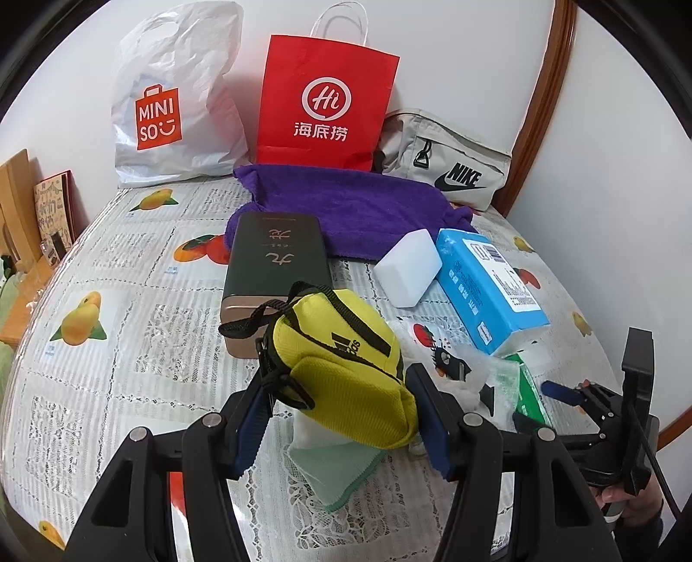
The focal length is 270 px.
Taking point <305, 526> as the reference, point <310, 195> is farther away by 0.28 metres.
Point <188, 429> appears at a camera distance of 0.07 metres.
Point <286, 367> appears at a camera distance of 0.09 metres.
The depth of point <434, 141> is 0.45 metres.
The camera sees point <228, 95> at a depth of 0.31 metres.
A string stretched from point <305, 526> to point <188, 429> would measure 0.12 metres.
